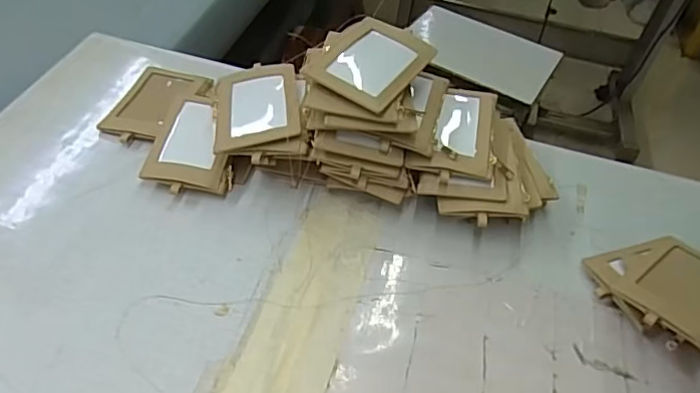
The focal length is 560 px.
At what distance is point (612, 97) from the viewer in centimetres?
165.6

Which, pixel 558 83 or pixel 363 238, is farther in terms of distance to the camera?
pixel 558 83

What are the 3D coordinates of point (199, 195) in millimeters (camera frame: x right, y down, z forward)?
(-132, 0, 493)

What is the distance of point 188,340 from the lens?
40.4cm

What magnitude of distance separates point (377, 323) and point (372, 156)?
132 millimetres

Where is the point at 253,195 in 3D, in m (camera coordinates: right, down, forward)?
(-0.086, 0.000, 0.501)

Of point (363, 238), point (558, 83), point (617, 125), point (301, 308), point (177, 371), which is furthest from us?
point (558, 83)

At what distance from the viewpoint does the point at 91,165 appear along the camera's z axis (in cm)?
50.1

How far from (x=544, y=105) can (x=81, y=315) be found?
159.4 centimetres

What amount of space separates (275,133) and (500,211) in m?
0.196

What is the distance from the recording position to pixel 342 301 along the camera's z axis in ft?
1.429

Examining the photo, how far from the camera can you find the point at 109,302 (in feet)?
1.367

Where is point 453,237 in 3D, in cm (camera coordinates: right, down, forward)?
(9.0, 3.5, 49.0)

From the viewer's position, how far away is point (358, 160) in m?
0.458

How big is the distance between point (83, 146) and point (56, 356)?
0.678ft

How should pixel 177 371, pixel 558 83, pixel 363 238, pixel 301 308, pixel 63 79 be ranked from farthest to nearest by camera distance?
pixel 558 83, pixel 63 79, pixel 363 238, pixel 301 308, pixel 177 371

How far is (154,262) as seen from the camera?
444 millimetres

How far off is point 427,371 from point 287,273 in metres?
0.132

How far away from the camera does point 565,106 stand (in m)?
1.695

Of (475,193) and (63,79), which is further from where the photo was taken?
(63,79)

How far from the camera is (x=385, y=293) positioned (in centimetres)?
44.2

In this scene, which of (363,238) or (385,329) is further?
(363,238)

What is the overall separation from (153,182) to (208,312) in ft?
0.468
